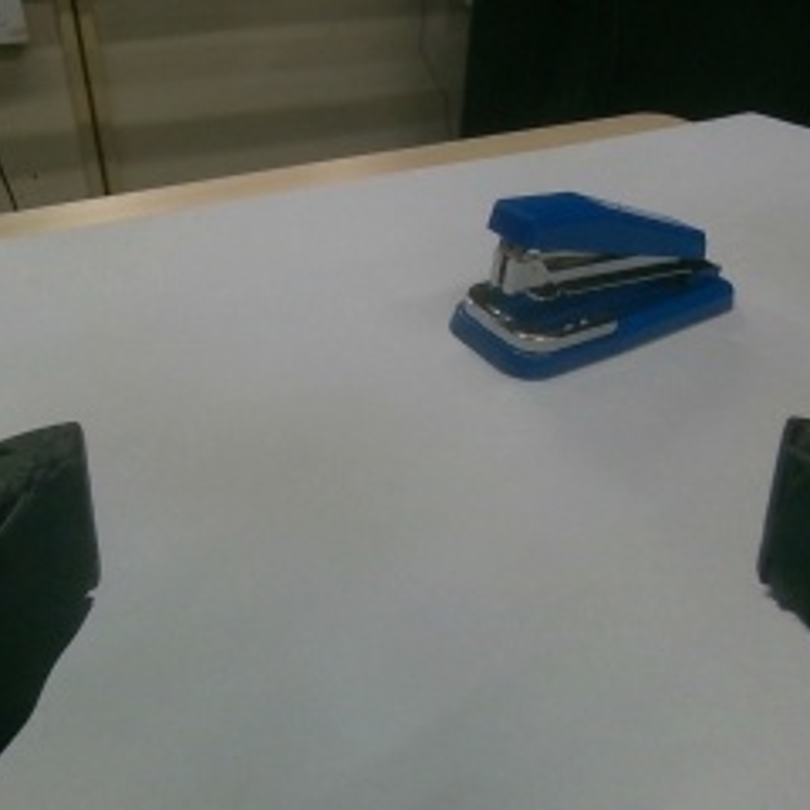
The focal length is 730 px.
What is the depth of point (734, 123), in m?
0.60
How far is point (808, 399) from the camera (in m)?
0.28
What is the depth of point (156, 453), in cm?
24.7
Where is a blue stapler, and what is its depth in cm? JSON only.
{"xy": [605, 278], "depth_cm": 30.7}
